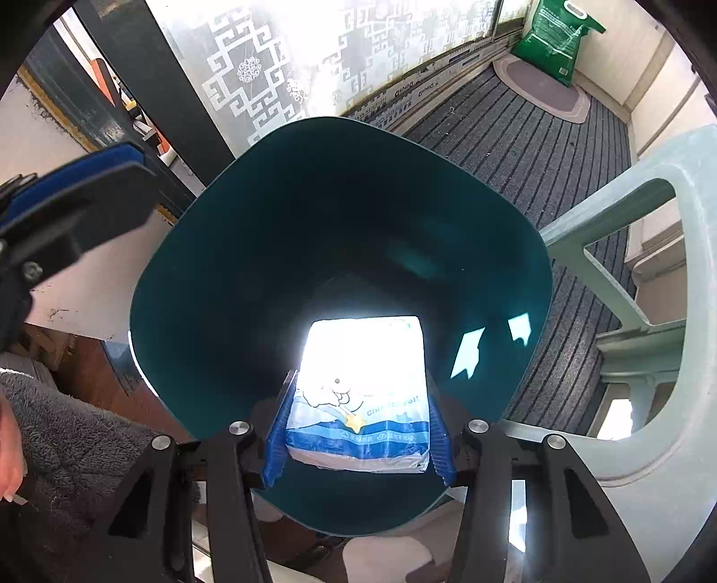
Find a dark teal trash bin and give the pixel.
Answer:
[233, 233]

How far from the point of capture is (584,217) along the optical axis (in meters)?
0.166

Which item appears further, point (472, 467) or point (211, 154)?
point (211, 154)

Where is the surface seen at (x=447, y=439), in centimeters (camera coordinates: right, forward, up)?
(2.8, 7.6, -4.3)

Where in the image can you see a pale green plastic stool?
(637, 215)

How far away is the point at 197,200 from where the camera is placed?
0.150m

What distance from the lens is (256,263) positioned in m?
0.248

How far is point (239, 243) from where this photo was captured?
0.210 metres

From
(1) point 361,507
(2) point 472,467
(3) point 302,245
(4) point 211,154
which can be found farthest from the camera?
(3) point 302,245

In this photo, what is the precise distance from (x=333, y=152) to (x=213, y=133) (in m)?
0.132

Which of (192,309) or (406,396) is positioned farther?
(192,309)

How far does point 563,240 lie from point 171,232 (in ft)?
1.060

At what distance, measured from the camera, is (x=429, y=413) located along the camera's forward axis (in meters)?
0.093

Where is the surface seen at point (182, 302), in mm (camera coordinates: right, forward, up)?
(-132, 176, -1)

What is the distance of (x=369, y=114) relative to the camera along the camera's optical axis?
1.254 ft

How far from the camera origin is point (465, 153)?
48.6 cm

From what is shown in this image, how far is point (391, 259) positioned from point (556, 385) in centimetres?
37.4

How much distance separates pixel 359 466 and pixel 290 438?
0.088 feet

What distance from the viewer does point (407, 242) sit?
26.1 centimetres
